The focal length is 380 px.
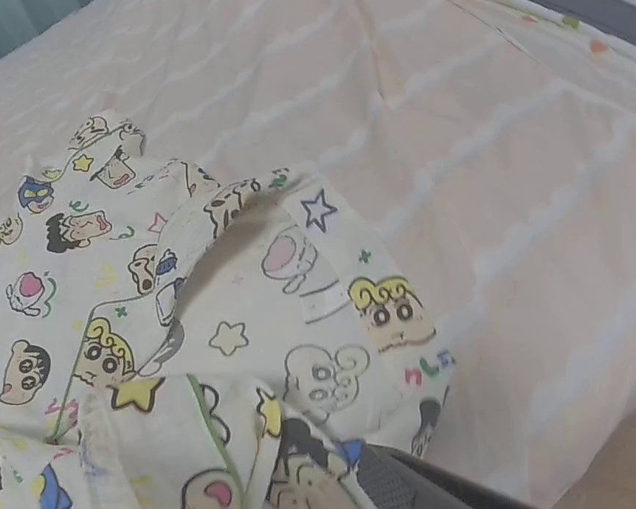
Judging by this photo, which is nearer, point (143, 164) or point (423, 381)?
point (423, 381)

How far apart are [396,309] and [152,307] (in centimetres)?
14.5

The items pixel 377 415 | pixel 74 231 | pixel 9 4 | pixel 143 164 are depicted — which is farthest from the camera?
pixel 9 4

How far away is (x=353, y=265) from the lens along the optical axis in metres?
0.225

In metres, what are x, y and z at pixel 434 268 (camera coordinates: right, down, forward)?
(0.069, 0.008, 0.234)

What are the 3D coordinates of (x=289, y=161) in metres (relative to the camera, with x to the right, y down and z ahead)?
(-0.020, -0.074, 0.307)

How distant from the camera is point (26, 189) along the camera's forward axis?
29.2 centimetres

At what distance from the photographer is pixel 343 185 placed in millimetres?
287

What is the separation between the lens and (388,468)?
3.44 inches

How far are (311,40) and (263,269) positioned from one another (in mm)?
269

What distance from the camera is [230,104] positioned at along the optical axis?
14.12 inches

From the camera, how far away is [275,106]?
345mm

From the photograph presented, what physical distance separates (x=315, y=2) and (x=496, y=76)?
20.6cm

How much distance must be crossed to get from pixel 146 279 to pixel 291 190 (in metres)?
0.116

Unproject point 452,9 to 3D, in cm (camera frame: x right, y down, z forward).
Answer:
(15.8, -25.0, 38.1)

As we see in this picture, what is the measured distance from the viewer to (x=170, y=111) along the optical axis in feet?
1.232

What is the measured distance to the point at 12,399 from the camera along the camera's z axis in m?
0.182

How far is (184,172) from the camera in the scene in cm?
29.5

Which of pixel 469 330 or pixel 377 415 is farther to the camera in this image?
pixel 469 330

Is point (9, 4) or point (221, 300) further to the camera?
point (9, 4)

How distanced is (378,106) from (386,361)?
20.3cm

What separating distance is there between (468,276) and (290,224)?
114 millimetres

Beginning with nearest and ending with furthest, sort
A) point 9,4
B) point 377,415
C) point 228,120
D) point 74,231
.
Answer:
point 377,415
point 74,231
point 228,120
point 9,4
